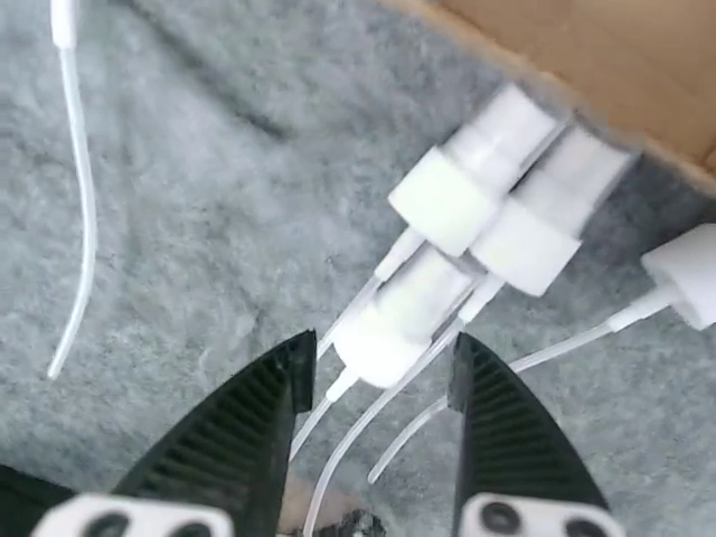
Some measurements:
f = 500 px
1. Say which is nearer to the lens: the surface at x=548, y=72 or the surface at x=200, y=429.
surface at x=200, y=429
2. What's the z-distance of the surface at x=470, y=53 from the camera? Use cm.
11.5
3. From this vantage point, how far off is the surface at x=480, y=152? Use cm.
11.4
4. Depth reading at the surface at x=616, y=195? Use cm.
13.0
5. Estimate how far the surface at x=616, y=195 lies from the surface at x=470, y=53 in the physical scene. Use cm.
5.3
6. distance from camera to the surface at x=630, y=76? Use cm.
11.7
